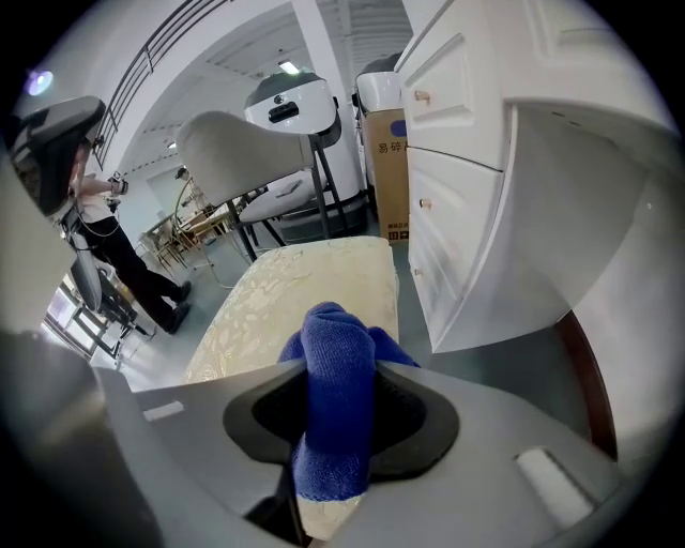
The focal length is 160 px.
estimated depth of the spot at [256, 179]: 399 mm
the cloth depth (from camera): 70 mm
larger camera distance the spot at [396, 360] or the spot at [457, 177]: The spot at [457, 177]
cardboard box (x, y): [392, 171]
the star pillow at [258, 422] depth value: No star pillow visible
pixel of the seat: [306, 289]
